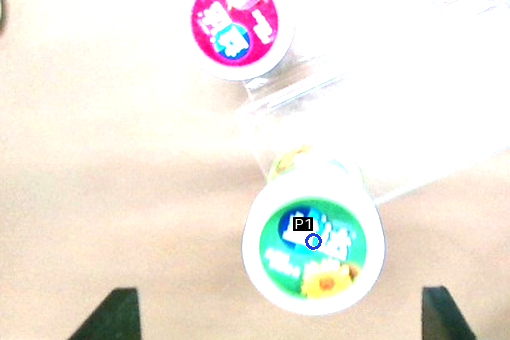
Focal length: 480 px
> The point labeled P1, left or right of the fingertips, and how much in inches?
Right by 0.3 inches.
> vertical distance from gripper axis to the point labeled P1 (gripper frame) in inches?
Up by 0.2 inches.
